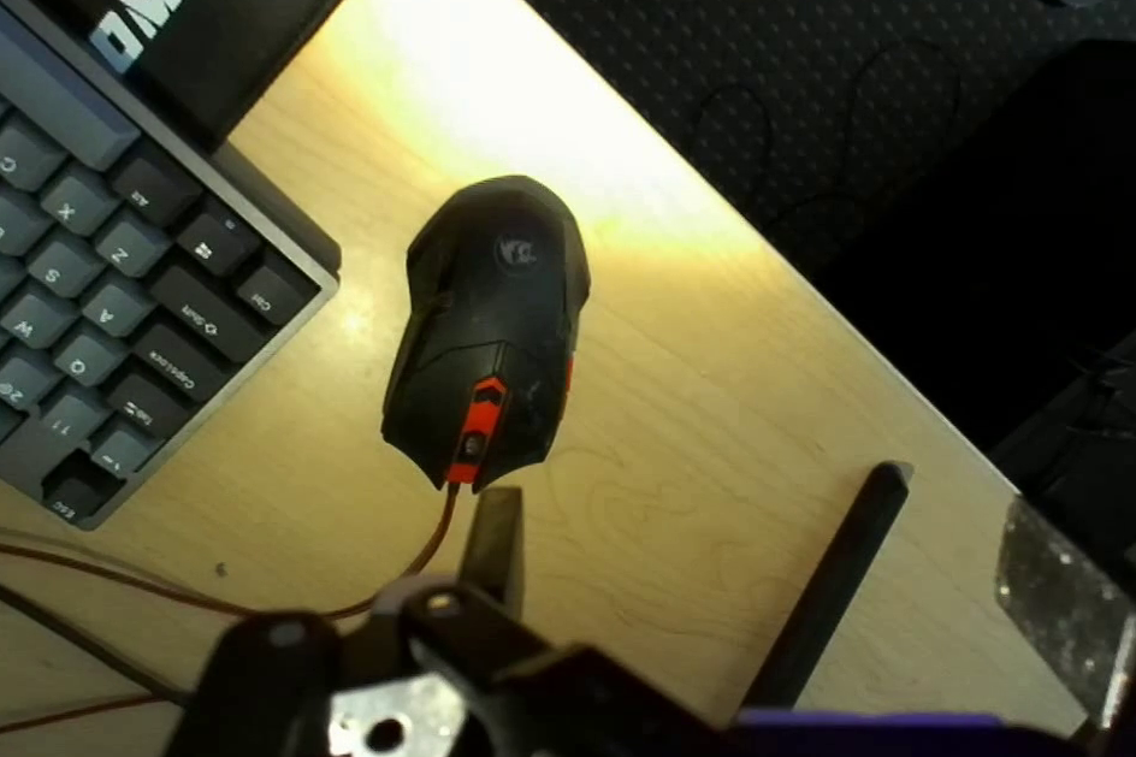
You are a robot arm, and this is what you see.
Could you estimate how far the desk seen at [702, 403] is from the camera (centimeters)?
Its depth is about 38.8 centimeters.
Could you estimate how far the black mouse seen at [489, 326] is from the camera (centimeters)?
Its depth is about 31.0 centimeters.
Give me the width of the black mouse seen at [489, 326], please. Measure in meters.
Just about 0.062 meters.
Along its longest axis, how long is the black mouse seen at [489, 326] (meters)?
About 0.118 meters, I think.
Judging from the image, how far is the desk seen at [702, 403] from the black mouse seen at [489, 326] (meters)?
I get 0.117 meters.
